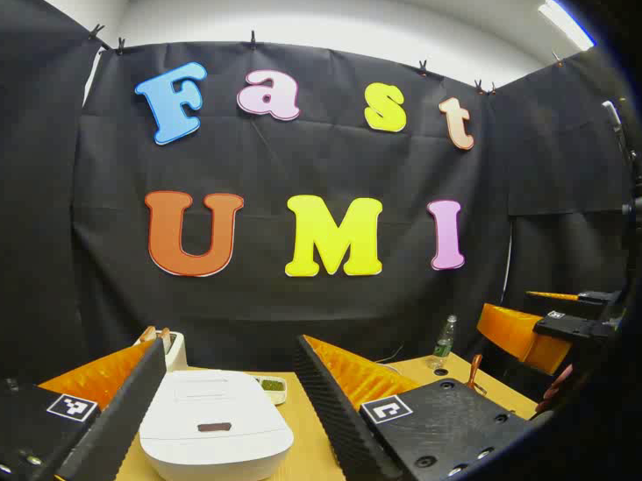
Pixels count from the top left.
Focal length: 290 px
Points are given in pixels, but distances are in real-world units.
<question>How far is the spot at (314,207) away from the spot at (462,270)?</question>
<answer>approximately 68.6 centimetres</answer>
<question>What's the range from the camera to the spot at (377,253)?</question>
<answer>approximately 96.2 centimetres</answer>
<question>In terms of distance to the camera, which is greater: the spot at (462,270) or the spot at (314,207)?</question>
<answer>the spot at (462,270)</answer>
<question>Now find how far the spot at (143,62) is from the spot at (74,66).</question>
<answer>approximately 27.9 centimetres</answer>
